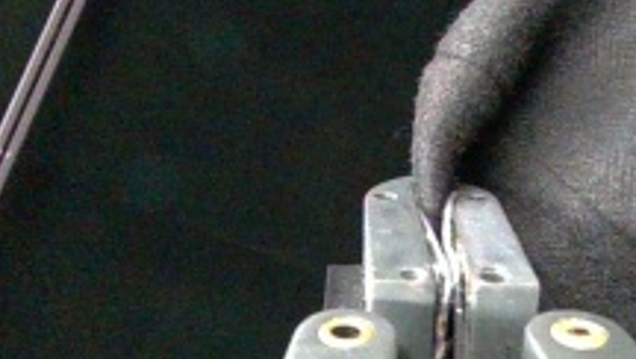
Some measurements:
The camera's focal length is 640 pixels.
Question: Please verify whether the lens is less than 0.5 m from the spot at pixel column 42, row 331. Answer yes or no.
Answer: no

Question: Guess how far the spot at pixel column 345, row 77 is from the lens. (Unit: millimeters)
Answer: around 1283 mm

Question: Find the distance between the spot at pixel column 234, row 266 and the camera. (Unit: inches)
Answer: around 50.6 in

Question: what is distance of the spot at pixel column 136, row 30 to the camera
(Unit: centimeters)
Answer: around 113.2 cm

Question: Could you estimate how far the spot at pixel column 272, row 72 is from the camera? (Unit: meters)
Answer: around 1.230 m

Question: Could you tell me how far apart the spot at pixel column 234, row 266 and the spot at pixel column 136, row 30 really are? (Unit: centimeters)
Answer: around 47.7 cm

